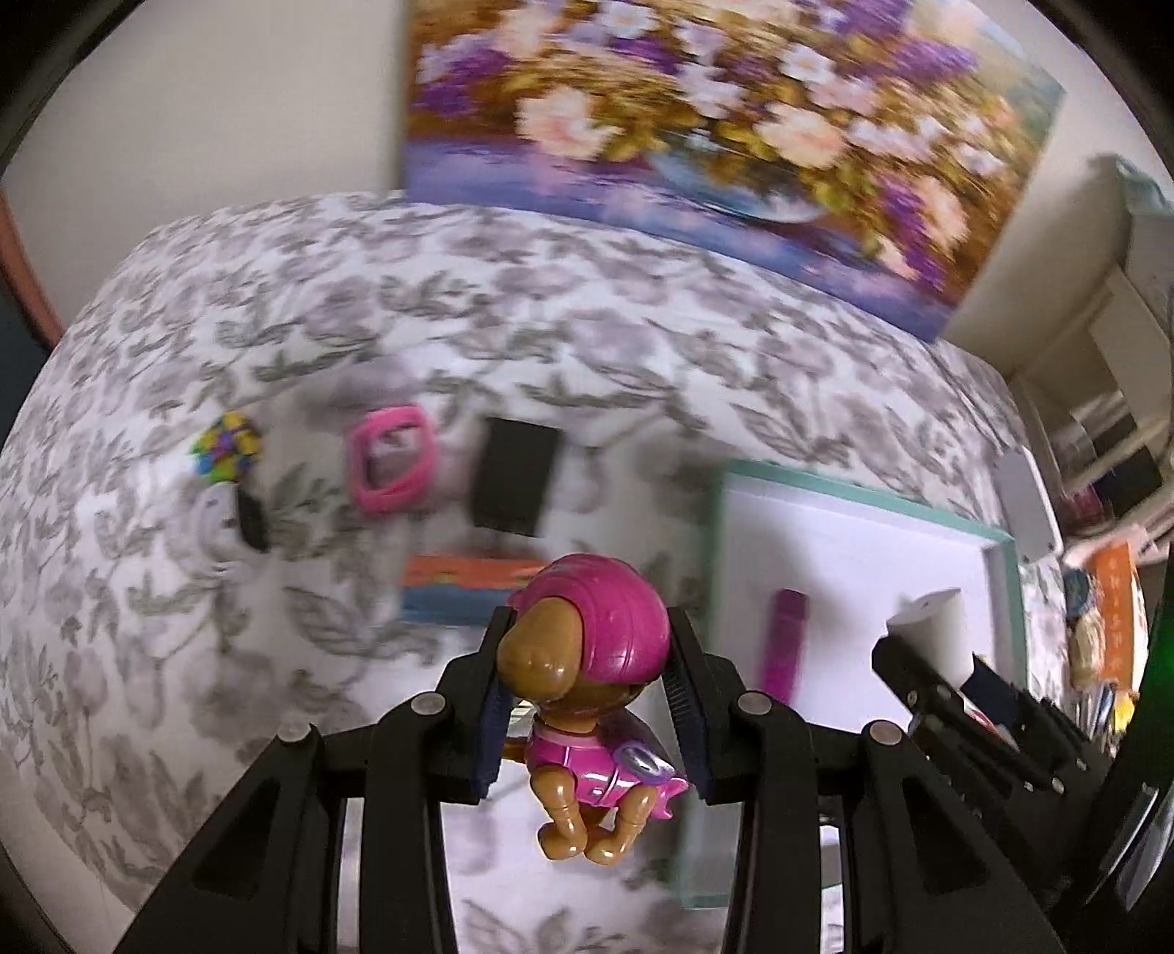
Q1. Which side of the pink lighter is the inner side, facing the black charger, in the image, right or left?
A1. left

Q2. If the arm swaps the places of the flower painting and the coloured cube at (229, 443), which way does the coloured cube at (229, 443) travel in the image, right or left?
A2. right

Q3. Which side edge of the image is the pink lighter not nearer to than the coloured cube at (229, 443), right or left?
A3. left

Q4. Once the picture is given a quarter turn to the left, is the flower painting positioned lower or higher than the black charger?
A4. higher

